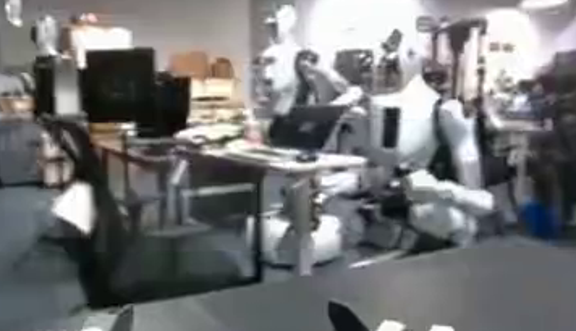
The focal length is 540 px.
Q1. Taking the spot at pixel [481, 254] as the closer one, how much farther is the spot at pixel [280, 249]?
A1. Close to 2.22 meters.

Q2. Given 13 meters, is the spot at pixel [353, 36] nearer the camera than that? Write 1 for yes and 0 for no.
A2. 1

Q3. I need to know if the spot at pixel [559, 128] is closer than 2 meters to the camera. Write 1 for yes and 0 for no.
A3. 0

